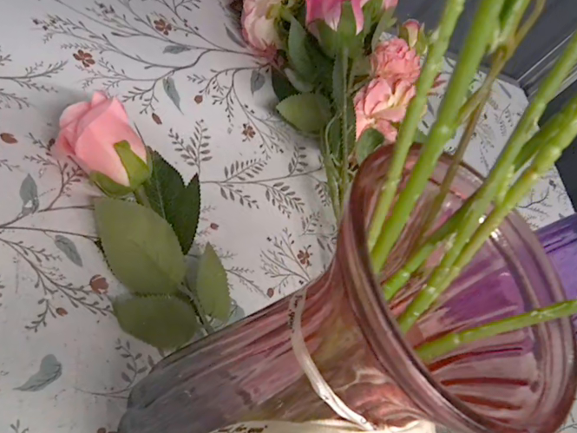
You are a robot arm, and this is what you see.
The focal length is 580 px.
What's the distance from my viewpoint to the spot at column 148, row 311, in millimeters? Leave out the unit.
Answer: 352
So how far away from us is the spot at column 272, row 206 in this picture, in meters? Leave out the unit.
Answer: 0.477
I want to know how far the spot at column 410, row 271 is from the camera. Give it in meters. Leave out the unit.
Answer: 0.208
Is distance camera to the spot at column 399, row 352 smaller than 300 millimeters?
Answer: Yes
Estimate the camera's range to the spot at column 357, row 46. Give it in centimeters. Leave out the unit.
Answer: 52.2
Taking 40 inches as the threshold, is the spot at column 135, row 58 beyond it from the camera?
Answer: No
